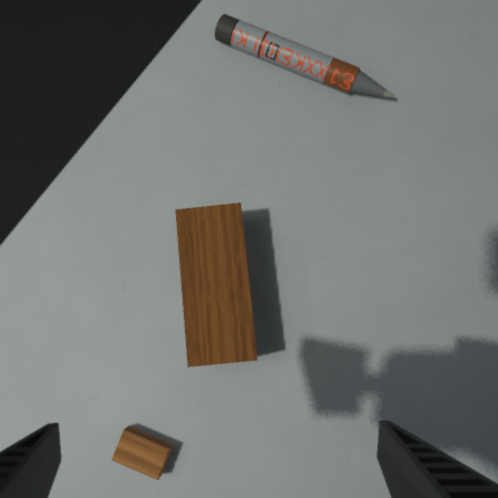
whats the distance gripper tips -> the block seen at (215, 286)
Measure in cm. 14.5 centimeters
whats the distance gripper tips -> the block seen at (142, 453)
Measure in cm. 17.2 centimeters
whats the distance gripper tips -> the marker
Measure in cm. 25.8 centimeters
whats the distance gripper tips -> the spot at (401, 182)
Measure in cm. 23.6 centimeters
